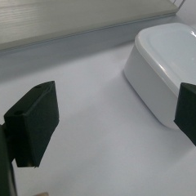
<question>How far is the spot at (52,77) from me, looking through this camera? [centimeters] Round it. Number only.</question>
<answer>22</answer>
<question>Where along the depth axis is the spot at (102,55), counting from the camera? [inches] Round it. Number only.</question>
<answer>10</answer>
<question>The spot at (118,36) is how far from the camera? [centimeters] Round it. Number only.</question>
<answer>30</answer>
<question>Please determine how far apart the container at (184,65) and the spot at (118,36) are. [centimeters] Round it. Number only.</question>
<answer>14</answer>
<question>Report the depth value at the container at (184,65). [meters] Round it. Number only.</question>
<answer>0.20</answer>
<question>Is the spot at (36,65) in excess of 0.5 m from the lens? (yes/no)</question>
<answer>no</answer>
